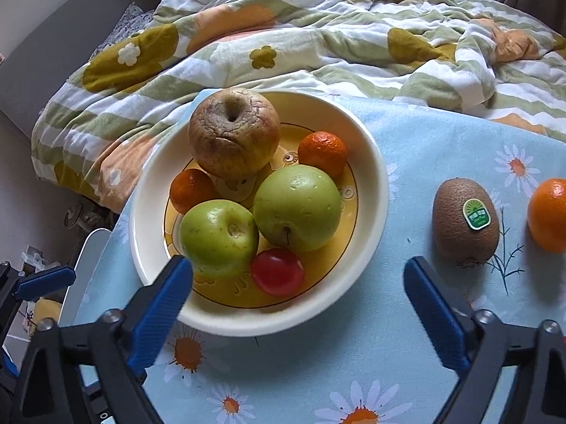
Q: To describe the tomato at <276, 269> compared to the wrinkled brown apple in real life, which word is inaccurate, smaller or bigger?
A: Bigger
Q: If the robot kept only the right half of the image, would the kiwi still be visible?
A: Yes
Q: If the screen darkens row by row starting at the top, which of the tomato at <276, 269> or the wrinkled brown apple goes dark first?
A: The wrinkled brown apple
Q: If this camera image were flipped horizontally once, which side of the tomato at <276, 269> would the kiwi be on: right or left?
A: Left
